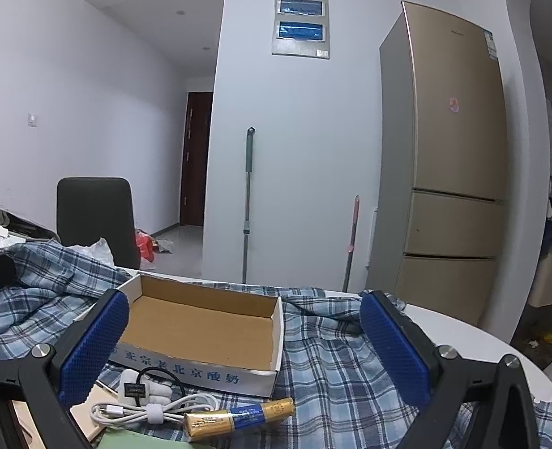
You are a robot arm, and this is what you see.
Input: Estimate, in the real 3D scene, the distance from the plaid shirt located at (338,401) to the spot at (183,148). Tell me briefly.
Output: Just about 14.3 ft.
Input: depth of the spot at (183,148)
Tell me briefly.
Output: About 13.4 ft.
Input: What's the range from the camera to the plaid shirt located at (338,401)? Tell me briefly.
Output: Looks like 0.8 ft.
